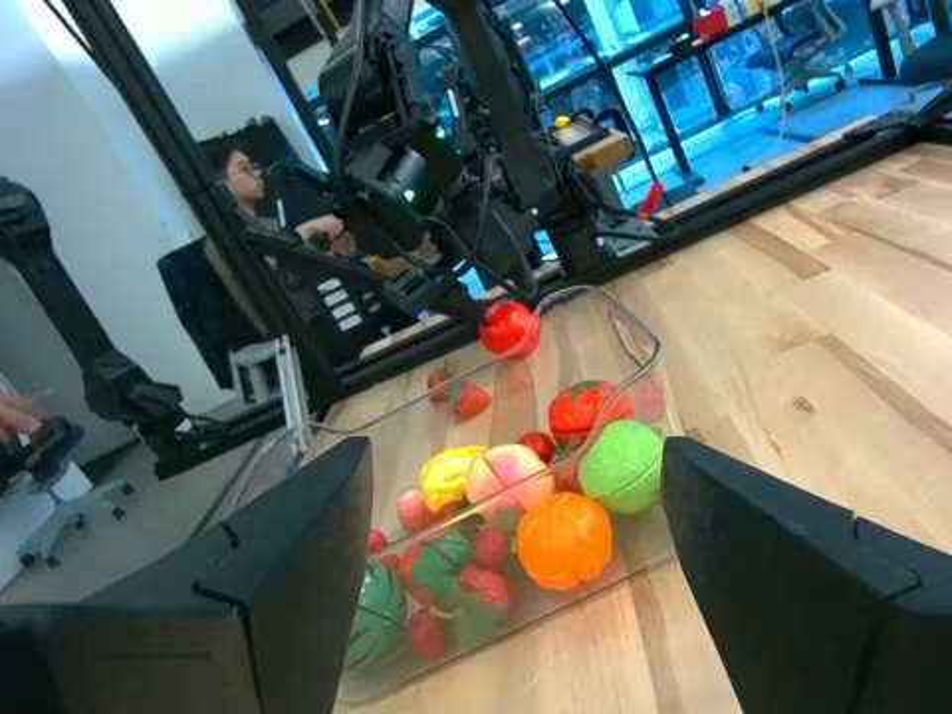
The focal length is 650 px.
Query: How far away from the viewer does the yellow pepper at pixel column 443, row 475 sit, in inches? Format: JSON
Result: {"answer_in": 14.8}
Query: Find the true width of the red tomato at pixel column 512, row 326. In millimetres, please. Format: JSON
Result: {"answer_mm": 60}
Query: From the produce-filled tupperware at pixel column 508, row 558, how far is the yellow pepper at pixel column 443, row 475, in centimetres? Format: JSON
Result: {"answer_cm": 7.6}
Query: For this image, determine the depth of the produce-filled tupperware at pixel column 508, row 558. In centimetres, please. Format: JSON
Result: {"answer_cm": 31.5}
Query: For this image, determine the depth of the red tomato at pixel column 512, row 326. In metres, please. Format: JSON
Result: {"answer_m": 0.645}
